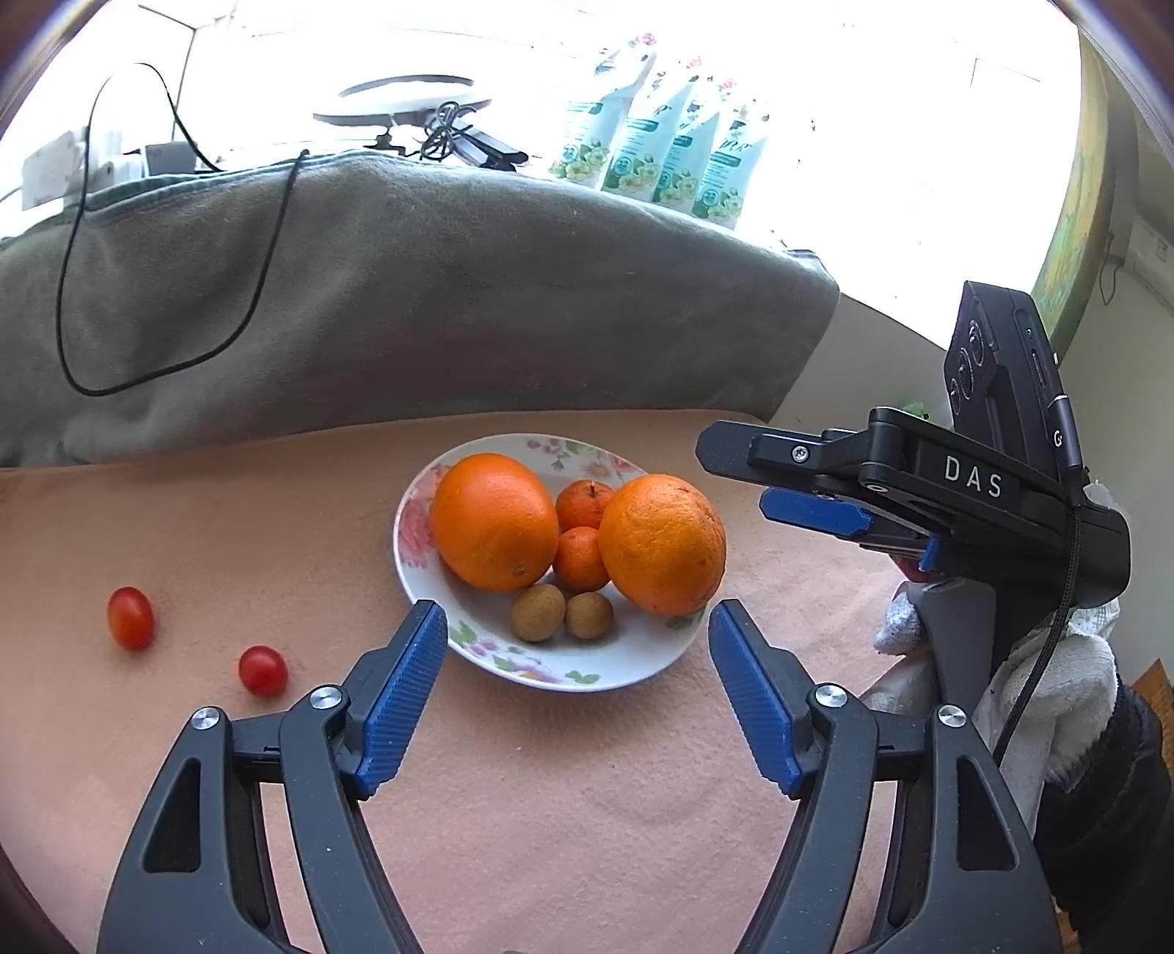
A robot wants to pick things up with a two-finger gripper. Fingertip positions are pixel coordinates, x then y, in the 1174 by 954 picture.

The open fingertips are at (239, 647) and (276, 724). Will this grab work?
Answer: Yes

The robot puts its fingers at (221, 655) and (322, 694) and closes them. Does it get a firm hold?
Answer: Yes

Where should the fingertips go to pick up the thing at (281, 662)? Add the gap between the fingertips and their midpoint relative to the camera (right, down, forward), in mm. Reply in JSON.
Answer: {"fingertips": [[233, 706], [301, 650]], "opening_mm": 47, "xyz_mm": [-145, 89, 159]}

